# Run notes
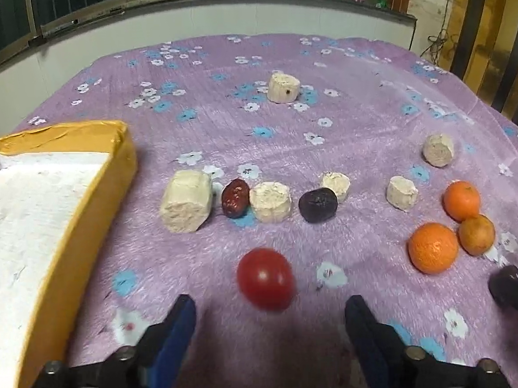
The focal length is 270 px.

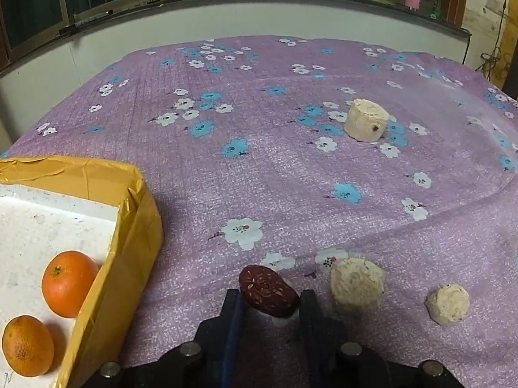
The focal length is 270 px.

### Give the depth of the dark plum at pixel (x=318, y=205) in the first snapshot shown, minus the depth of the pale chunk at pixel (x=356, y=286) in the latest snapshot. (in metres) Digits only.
0.051

